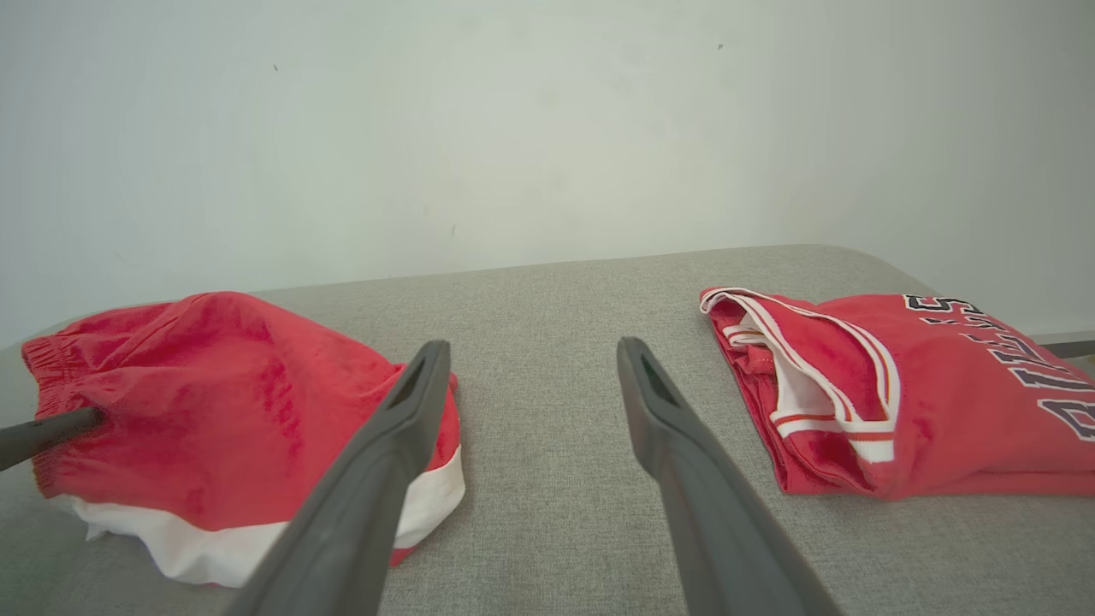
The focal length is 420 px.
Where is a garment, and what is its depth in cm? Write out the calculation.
Position in the image: (214, 385)
Endpoints: (123, 533), (244, 295)
Apparent size = √((244 - 123)² + (533 - 295)²) = 267 px
Physical size ≈ 13.9 cm
Distance from the camera = focal length × physical size / apparent size = 420 × 13.9 / 267 = 21.9 cm
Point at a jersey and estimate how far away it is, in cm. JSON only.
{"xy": [899, 393], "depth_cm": 20.1}
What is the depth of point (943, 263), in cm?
62.6
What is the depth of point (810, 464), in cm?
18.8
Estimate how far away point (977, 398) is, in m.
0.199
